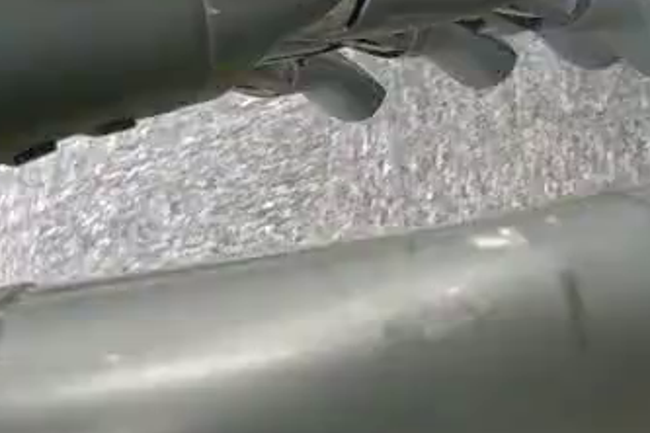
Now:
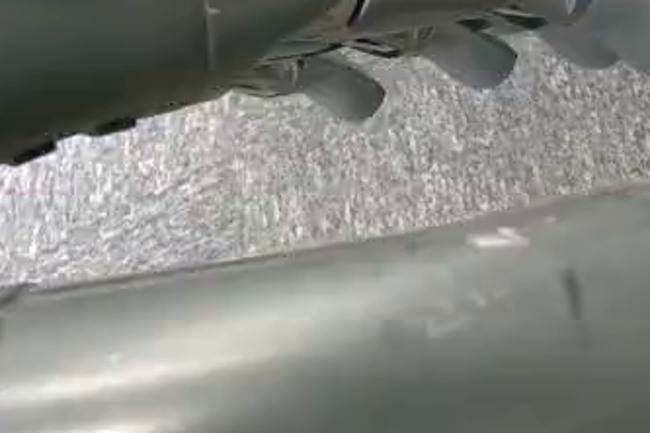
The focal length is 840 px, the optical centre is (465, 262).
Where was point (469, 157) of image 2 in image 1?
[578, 119]
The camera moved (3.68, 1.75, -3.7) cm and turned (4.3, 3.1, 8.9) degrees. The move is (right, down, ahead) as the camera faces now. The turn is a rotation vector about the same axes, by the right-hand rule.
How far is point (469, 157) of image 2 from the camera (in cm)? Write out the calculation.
In image 1: (578, 119)
Lens distortion: small
With the camera's turn undone = (578, 119) rotated by (-4.3, -3.1, -8.9) degrees = (513, 172)
Disparity in x = 513 − 469 = 44 px
Pixels from centre = 513 − 465 = 48 px
Depth = (focal length × move right − pixels from centre × move ahead) / disparity = (840 × 3.68 − 48 × (-3.7)) / 44 = (3091.2 − (-177.6)) / 44 = 3268.8 / 44 = 74.3 cm
